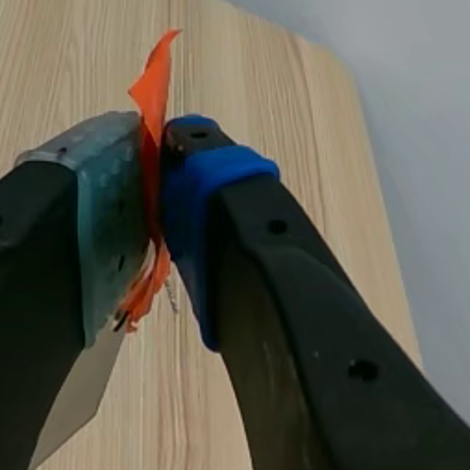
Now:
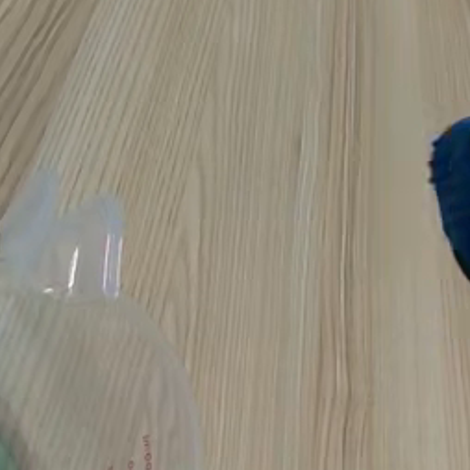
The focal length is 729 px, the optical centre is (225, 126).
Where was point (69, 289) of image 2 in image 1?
out of view
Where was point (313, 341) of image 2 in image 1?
[152, 410]
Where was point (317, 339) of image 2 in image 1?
[156, 407]
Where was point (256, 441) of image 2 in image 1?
out of view
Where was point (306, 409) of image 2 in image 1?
out of view
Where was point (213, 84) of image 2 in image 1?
hidden
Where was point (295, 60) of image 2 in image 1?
hidden
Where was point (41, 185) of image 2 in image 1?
out of view
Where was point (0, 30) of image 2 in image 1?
out of view
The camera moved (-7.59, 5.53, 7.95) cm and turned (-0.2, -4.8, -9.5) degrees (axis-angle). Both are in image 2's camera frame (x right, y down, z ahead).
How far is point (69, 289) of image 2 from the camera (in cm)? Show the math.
In image 1: out of view, so can't triangulate
Estimated depth ≈ 28.8 cm
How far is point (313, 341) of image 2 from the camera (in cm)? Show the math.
In image 1: (152, 410)
Lens distortion: small
Corrected for the turn = (152, 410) rotated by (0.2, 4.8, 9.5) degrees = (168, 394)
Disparity in x = 168 - 313 = -145 px
Pixels from centre = 168 - 225 = -57 px
Depth = (focal length * move right - pixels from centre * move ahead) / disparity = (729 * (-7.59) - (-57) * 7.95) / (-145) = (-5533.11 - (-453.15)) / (-145) = -5079.96 / (-145) = 35.0 cm
